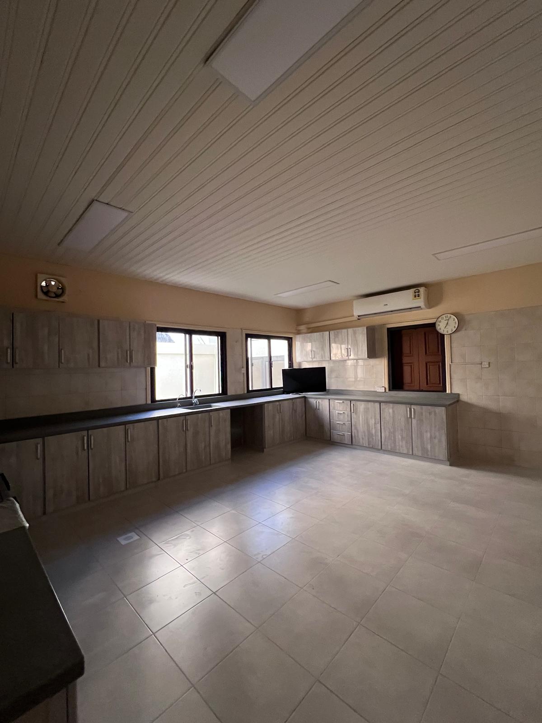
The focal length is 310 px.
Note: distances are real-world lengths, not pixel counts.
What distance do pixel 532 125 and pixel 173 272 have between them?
3.67 metres

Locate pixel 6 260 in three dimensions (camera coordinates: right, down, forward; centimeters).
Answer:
(-285, -108, 333)

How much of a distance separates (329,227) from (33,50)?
2243 millimetres

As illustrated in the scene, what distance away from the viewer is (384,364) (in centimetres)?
552

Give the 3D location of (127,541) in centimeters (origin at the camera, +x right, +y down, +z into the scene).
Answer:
(-121, 152, 261)

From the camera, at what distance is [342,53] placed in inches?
50.8

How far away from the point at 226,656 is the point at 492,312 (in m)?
4.94

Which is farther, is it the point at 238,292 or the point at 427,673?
the point at 238,292

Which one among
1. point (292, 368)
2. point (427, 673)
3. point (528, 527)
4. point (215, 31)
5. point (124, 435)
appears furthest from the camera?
point (292, 368)

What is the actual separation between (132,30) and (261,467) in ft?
14.2

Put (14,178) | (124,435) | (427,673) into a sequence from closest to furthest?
(427,673), (14,178), (124,435)

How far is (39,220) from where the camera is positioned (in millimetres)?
2639

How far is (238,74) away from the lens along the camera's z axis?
4.39 feet

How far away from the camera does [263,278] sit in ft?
14.8

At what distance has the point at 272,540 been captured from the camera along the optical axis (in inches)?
102

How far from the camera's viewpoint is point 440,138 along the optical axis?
70.8 inches

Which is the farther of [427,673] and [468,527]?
[468,527]

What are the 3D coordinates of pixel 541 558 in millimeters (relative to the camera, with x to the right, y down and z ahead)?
(1964, 1430, 2242)

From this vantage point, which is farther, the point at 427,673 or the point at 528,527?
the point at 528,527

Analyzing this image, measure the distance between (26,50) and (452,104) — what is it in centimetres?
194

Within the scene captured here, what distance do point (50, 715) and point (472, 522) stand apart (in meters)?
3.18

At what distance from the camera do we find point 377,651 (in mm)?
1563

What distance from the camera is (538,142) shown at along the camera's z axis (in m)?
1.85
